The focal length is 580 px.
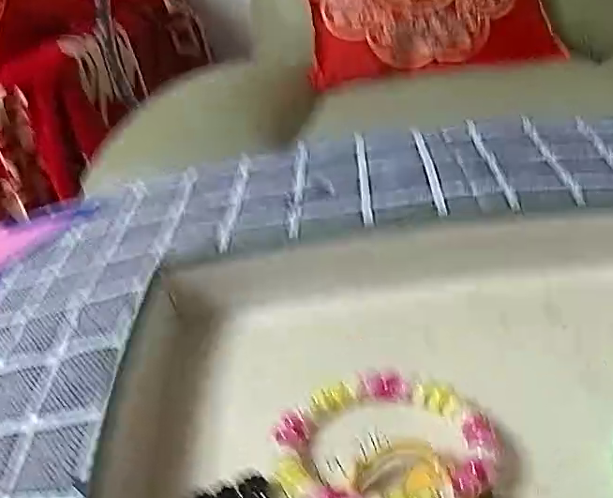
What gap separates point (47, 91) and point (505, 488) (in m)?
0.788

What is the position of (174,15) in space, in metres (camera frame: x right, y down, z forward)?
(-0.333, -0.596, 1.341)

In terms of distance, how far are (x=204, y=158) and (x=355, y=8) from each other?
0.426 metres

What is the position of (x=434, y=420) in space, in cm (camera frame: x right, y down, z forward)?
(4.2, 5.6, 18.0)

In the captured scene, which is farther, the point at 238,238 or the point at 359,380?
the point at 238,238

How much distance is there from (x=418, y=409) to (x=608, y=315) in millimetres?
94

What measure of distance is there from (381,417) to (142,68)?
3.521 feet

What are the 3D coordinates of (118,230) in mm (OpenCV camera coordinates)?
(-122, -18, 368)

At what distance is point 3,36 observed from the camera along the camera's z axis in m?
0.795

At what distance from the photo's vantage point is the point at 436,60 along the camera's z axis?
861 millimetres

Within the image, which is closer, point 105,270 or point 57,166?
point 105,270

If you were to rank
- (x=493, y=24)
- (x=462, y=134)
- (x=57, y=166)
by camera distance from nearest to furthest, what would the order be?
(x=462, y=134) < (x=57, y=166) < (x=493, y=24)

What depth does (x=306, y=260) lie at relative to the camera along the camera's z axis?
0.793ft

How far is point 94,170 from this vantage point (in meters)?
0.676

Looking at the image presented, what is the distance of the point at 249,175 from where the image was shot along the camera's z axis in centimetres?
39.1

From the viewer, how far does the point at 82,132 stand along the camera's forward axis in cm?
78.2

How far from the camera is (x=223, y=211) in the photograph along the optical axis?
1.156 feet

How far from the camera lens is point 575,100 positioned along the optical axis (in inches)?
27.14

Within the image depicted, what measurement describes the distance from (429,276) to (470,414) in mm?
83

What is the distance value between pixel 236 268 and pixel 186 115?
1.692ft

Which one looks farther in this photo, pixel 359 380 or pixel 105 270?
pixel 105 270

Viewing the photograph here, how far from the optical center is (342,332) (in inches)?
9.11

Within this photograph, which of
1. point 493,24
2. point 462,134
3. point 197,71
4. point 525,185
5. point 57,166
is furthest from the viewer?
point 197,71
